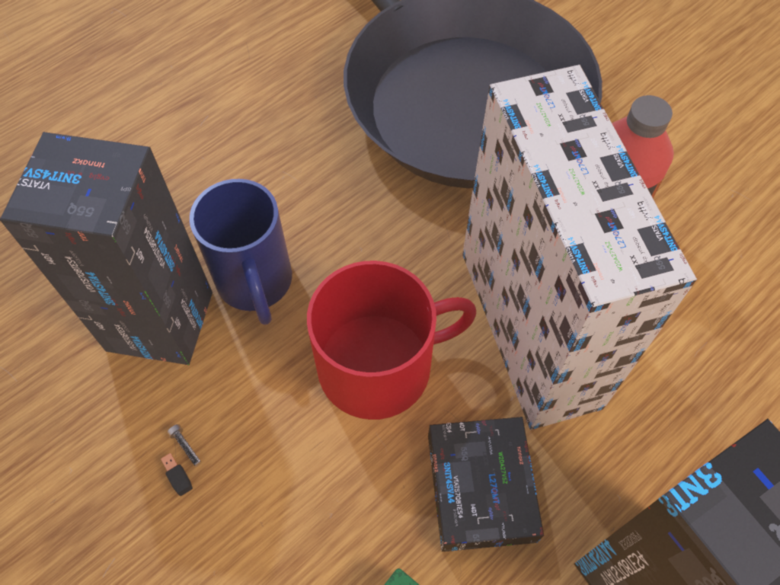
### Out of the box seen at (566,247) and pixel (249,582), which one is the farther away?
Pixel (249,582).

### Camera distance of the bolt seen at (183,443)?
0.583m.

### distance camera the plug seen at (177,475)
0.567m.

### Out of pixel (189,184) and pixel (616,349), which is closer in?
Pixel (616,349).

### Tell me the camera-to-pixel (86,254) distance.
0.477m.

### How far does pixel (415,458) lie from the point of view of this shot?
0.585m.

